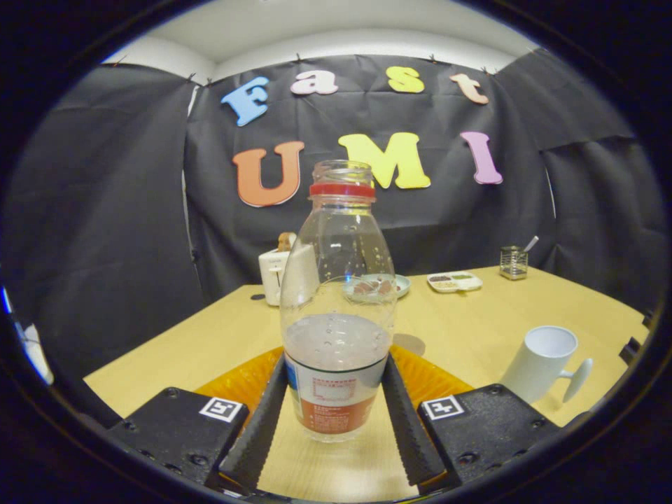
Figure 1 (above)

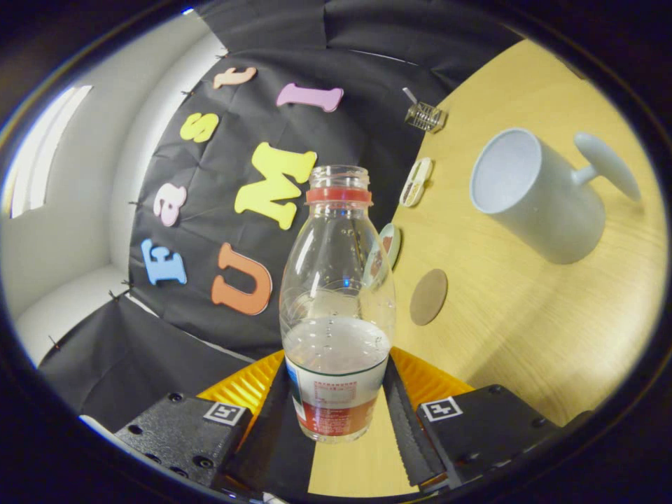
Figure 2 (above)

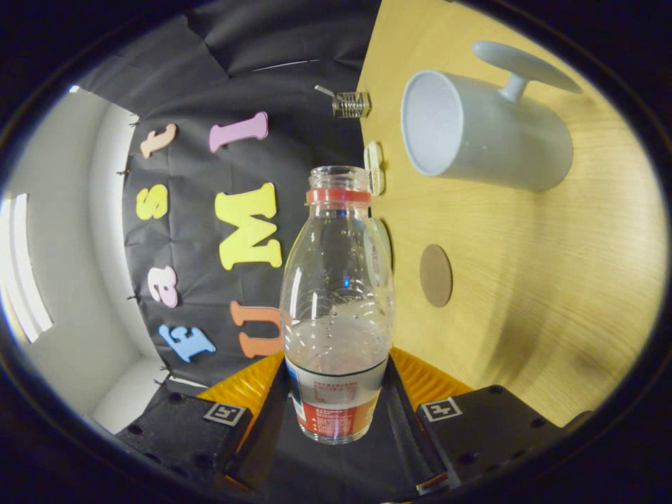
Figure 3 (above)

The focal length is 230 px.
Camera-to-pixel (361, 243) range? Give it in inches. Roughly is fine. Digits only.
4
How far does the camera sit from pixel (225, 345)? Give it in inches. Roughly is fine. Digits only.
37
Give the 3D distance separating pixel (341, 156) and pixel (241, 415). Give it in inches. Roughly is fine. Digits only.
34
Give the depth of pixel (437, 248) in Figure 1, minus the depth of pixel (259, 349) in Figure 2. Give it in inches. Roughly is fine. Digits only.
-6
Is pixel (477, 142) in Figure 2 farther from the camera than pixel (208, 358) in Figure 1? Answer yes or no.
Yes.
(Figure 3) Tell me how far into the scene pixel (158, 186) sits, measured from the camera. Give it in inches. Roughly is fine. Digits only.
31
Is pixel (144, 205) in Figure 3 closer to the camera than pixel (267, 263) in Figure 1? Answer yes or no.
No.
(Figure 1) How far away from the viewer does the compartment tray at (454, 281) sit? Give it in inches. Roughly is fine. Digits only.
25
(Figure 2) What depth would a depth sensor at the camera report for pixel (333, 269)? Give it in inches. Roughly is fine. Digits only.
4
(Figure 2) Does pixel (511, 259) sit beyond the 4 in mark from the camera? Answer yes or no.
Yes.
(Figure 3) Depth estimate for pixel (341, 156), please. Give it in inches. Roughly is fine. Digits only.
31
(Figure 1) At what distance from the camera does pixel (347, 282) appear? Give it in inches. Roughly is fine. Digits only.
4
